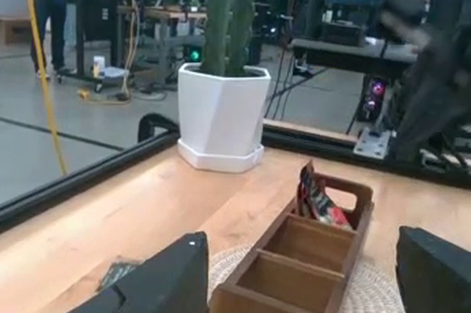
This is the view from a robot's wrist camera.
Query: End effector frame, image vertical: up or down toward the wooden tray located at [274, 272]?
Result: down
